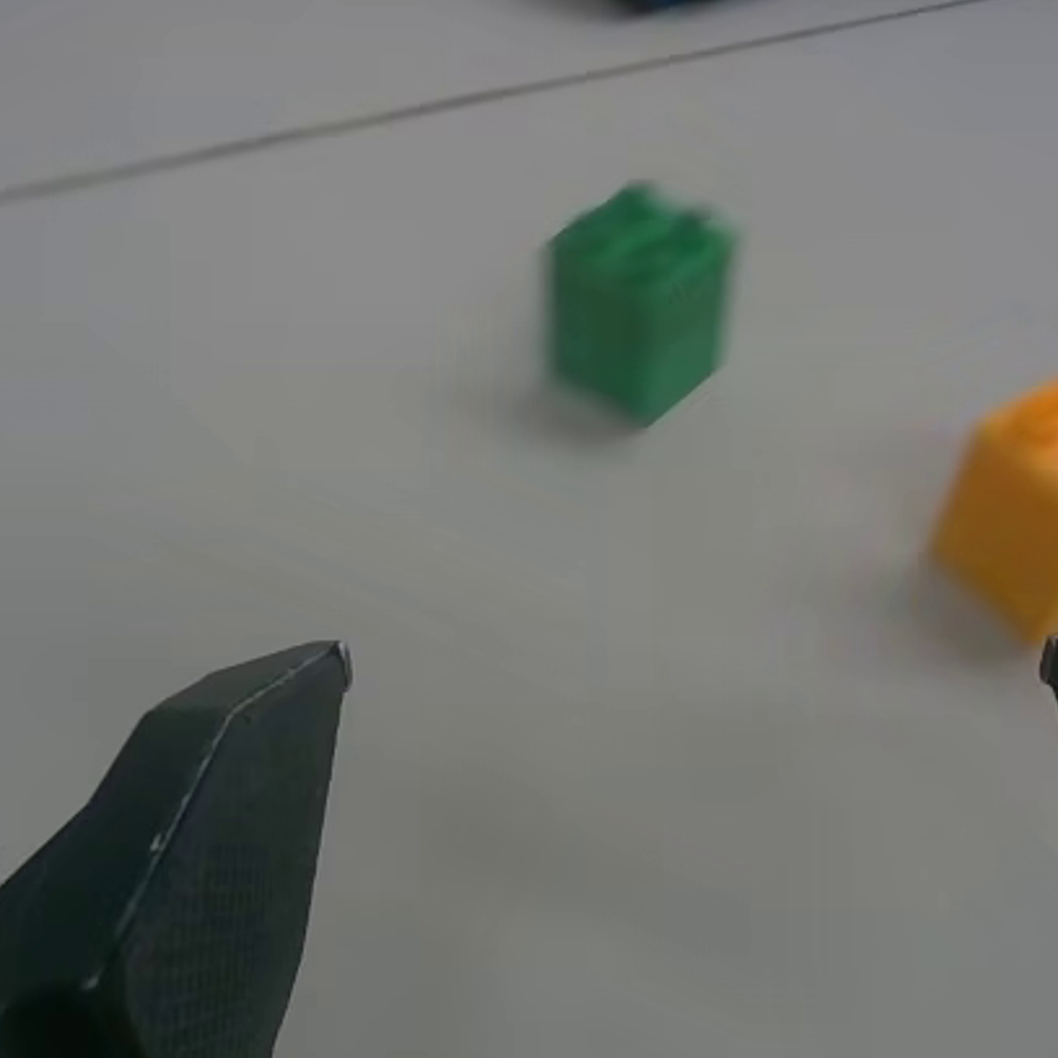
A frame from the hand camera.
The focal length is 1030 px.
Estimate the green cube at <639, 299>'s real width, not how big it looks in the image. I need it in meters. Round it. Around 0.04 meters
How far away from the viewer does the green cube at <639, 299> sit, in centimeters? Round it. Around 19 centimeters
